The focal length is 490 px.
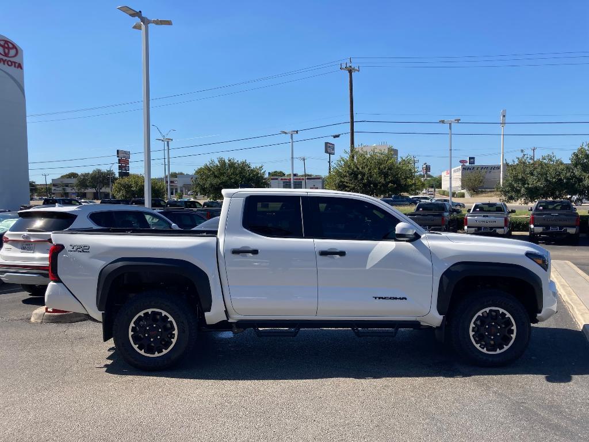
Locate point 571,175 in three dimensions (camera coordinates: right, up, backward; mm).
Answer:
(15034, 2451, -26734)

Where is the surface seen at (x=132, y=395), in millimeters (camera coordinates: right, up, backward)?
(-1562, -1678, -4734)

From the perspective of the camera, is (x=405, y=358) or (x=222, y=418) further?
(x=405, y=358)

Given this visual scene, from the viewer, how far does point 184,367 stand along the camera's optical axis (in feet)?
18.1

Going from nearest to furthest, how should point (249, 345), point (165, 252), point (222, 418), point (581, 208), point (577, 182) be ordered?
point (222, 418) → point (165, 252) → point (249, 345) → point (577, 182) → point (581, 208)

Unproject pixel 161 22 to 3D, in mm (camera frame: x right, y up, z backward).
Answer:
(-4614, 6897, -17141)

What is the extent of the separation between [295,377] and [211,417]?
1.21 meters

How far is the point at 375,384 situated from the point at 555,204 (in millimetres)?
19413

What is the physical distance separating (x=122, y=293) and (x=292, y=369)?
2.11m

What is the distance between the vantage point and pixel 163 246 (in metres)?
5.24

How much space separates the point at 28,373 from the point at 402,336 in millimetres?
4588

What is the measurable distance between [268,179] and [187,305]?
61086mm

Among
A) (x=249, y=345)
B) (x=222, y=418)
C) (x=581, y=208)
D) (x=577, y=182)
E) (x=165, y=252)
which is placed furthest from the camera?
(x=581, y=208)

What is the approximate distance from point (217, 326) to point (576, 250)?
1717 cm

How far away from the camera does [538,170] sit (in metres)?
28.1

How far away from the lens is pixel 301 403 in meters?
4.53

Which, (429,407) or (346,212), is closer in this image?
(429,407)

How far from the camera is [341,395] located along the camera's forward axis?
471 cm

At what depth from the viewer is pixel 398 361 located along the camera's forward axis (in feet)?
18.7

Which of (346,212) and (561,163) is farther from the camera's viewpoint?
(561,163)

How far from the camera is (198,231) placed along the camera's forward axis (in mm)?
6035

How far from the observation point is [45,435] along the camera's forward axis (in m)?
3.92

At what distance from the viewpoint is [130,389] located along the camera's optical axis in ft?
16.1
